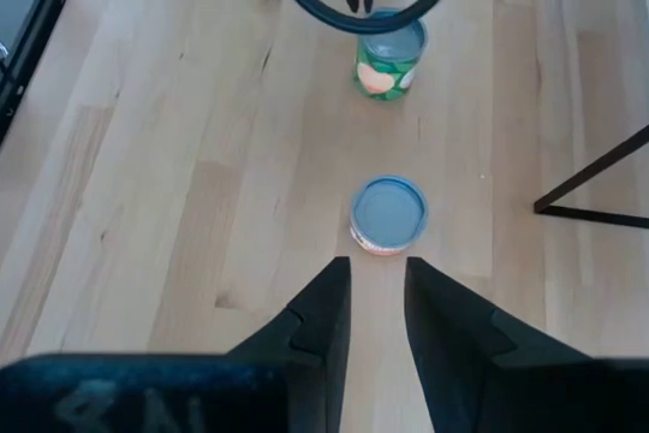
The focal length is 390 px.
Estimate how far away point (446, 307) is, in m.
0.075
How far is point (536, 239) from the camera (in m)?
0.353
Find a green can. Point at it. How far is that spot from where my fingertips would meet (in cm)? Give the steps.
Where the fingertips would meet: at (368, 279), depth: about 10.9 cm
Green can: at (390, 52), depth: about 34.2 cm
Forward = object depth - fingertip depth = 34.2 - 10.9 = 23.3 cm
Right of the fingertips: about 4.2 cm
Down from the fingertips: about -16.2 cm
Straight-line distance = sqrt(forward^2 + right^2 + down^2) = sqrt(23.3^2 + 4.2^2 + (-16.2)^2) = 28.7 cm
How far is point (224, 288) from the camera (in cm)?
33.0
